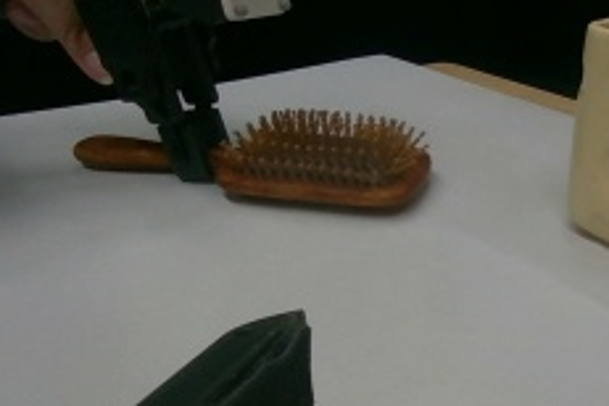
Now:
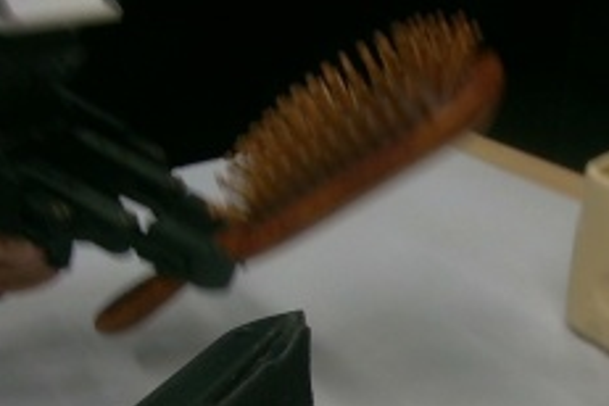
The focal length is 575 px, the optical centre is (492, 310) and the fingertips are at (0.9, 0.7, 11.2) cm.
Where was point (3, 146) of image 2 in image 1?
out of view
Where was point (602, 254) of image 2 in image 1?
[606, 127]
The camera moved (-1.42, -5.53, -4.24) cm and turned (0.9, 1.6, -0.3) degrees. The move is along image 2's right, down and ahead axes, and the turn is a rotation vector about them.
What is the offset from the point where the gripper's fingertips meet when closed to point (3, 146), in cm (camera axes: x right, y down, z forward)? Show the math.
In image 1: out of view, so can't triangulate
Depth ≈ 22.6 cm
Right of the camera ≈ -19.4 cm
Down from the camera ≈ -6.5 cm
From the fingertips = (right, down, depth) - fingertips = (-19.4, -6.5, 22.6) - (0.9, 0.7, 11.2) = (-20.3, -7.2, 11.4) cm
If I closed now, would that point be between the fingertips? no
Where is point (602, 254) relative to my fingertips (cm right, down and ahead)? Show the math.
In image 1: (606, 127)
Lens distortion: small
With the camera's turn undone = (606, 127) rotated by (-0.9, -1.6, 0.3) degrees = (590, 138)
Shift in y = 138 - 254 = -116 px
Pixels from centre = 138 - 310 = -172 px
Depth = (focal length × move down - pixels from centre × move ahead) / shift = (575 × (-5.53) - (-172) × (-4.24)) / (-116) = (-3179.75 - 729.28) / (-116) = -3909.03 / (-116) = 33.7 cm
Right of the camera = (x - centre x) × depth / focal length = (602 - 492) × 33.7 / 575 = 6.4 cm
Down from the camera = (y - centre y) × depth / focal length = (254 - 310) × 33.7 / 575 = -3.3 cm
From the fingertips = (right, down, depth) - fingertips = (6.4, -3.3, 33.7) - (0.9, 0.7, 11.2) = (5.5, -4.0, 22.5) cm
If I closed now, would that point be between the fingertips? no
